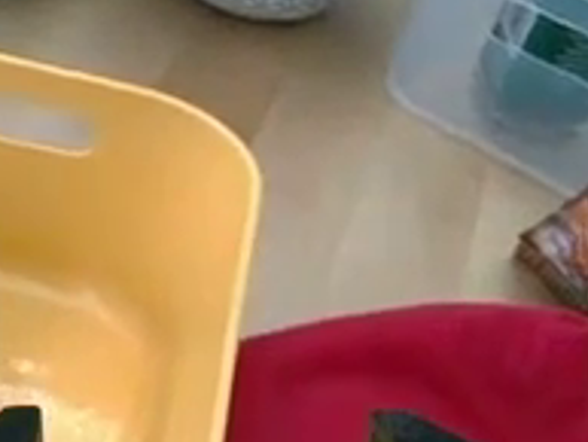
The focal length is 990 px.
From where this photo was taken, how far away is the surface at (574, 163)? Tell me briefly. Estimated at 43.0cm.
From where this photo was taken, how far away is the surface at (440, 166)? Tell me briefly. Estimated at 43.0cm.
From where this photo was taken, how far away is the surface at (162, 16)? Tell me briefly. Estimated at 45.5cm.
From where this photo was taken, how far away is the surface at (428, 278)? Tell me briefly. Estimated at 37.9cm.
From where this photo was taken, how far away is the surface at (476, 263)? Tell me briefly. Estimated at 39.2cm.
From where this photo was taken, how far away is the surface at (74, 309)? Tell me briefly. Estimated at 31.5cm.
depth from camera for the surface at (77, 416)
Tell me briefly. It's about 28.7cm away.
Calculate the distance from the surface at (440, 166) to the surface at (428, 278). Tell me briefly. About 6.8cm apart.
